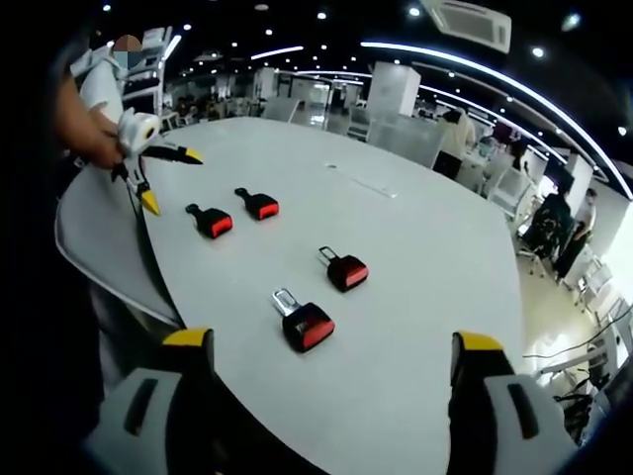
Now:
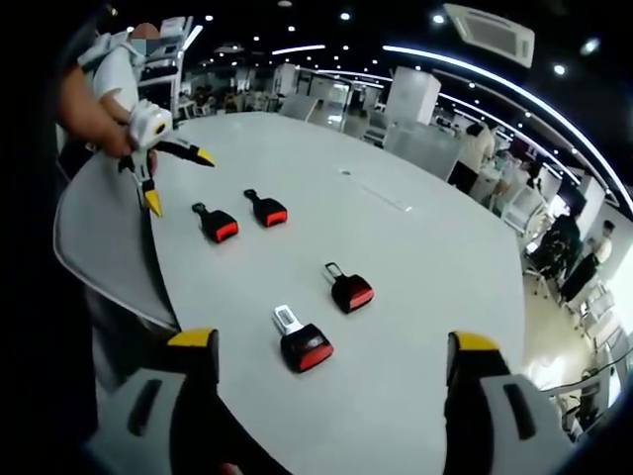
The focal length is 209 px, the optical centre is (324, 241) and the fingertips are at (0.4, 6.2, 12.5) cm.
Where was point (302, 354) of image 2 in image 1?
[304, 333]
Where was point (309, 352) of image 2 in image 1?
[310, 330]
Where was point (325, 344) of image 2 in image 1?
[327, 321]
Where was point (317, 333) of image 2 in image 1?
[318, 311]
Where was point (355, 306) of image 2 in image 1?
[351, 284]
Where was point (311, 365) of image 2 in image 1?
[313, 343]
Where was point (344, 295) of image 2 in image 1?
[340, 275]
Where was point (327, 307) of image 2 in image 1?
[324, 287]
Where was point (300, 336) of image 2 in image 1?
[300, 316]
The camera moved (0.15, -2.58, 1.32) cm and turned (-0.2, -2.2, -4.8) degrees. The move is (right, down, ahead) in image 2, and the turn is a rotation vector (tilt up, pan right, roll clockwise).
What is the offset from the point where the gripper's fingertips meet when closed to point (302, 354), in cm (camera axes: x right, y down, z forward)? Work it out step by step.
Same point in image 1: (304, 333)
Lens distortion: too large to triangulate
Estimated depth ≈ 20.5 cm
Right of the camera ≈ -2.5 cm
Down from the camera ≈ 12.3 cm
From the fingertips = (right, down, depth) − fingertips = (-2.5, 12.3, 20.5) − (0.4, 6.2, 12.5) = (-2.9, 6.1, 8.0) cm
Would the fingertips close on that exact spot? no
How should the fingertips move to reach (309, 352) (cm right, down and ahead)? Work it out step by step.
Same point in image 1: (310, 330)
Lens distortion: too large to triangulate
Estimated depth ≈ 20.8 cm
Right of the camera ≈ -1.7 cm
Down from the camera ≈ 12.3 cm
From the fingertips = (right, down, depth) − fingertips = (-1.7, 12.3, 20.8) − (0.4, 6.2, 12.5) = (-2.1, 6.1, 8.3) cm
Would the fingertips close on that exact spot? no
